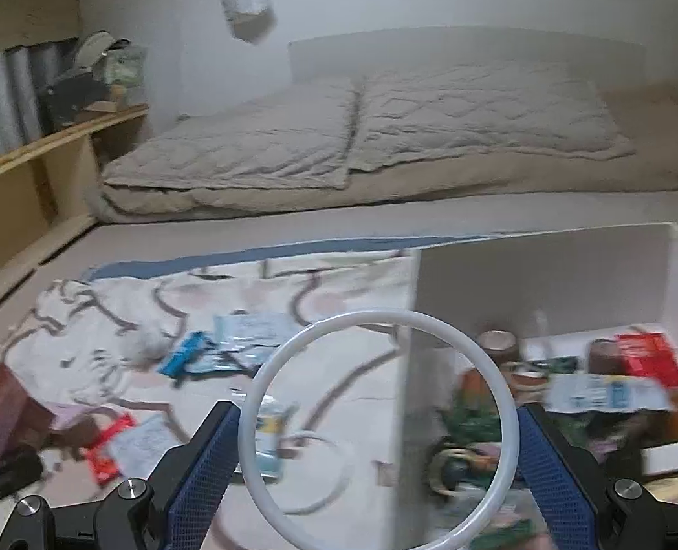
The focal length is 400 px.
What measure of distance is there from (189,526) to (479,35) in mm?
1217

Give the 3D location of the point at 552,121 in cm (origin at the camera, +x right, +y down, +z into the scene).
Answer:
(46.2, -35.1, 75.2)

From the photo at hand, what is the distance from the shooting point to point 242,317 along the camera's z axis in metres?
0.459

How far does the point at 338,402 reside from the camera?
0.346 meters

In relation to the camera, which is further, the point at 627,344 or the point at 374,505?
the point at 627,344

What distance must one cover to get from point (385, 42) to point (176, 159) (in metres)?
0.654

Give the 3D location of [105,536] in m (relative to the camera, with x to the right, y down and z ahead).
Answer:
(-0.047, 0.048, 0.055)

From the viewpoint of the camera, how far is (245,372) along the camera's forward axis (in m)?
0.404

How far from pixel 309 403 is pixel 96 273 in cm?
57.6

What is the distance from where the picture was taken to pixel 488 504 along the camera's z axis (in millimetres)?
91

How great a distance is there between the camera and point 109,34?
99.1cm

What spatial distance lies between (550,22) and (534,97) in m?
0.362

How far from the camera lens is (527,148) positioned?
761 mm

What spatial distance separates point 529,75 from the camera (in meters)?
0.825

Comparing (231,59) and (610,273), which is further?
(231,59)

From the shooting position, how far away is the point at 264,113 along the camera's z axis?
976 mm

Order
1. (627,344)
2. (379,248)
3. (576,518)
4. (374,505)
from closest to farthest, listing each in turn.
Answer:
(576,518)
(374,505)
(627,344)
(379,248)

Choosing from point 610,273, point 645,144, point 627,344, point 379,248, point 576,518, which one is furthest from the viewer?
point 645,144

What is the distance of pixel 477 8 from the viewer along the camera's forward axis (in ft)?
2.969

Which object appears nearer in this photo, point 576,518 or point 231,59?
point 576,518

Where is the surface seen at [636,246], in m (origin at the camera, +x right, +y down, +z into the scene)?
(0.268, -0.031, 0.291)

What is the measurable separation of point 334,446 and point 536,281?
230 mm

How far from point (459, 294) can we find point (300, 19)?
104.5 cm
